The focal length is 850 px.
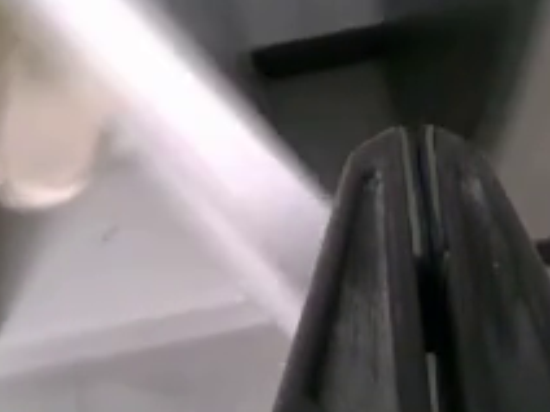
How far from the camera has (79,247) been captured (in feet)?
2.986

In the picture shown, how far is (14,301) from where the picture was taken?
902 mm

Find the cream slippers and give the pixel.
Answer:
(11,130)

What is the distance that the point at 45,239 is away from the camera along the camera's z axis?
0.918 meters

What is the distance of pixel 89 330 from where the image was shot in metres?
0.874

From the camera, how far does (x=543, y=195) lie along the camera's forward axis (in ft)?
1.971
